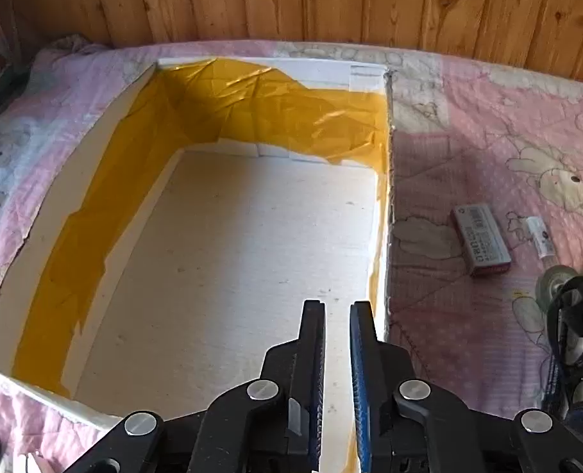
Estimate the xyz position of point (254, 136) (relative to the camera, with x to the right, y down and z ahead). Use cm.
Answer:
(-3.8, -10.2, 39.5)

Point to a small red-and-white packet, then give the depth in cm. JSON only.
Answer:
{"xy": [480, 239], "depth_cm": 31.7}

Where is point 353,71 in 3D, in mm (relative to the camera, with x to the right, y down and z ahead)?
(50, -139, 310)

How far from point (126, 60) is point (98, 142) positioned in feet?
1.183

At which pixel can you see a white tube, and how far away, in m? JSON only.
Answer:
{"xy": [540, 237], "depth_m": 0.320}

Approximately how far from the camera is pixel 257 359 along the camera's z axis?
287mm

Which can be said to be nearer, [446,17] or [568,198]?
[568,198]

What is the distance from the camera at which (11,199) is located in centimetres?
41.2

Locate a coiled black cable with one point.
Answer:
(572,331)

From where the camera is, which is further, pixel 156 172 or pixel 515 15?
pixel 515 15

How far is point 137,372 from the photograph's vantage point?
11.14 inches

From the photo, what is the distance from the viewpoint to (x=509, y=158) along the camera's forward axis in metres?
0.394

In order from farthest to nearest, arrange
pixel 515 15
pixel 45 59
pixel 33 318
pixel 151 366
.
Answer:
pixel 45 59
pixel 515 15
pixel 151 366
pixel 33 318

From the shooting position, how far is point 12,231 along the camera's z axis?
0.380 metres

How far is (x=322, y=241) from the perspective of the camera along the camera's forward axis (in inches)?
13.63

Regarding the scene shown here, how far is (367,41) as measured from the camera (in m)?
0.553

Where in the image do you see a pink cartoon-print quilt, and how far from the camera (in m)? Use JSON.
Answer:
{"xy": [562, 119], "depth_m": 0.435}

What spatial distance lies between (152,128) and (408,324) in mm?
294

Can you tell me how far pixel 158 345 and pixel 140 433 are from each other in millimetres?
245

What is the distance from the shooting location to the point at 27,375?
21.5 cm

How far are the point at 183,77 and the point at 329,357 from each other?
0.924 ft

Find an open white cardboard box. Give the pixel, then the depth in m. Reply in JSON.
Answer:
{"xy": [235, 247], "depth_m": 0.349}
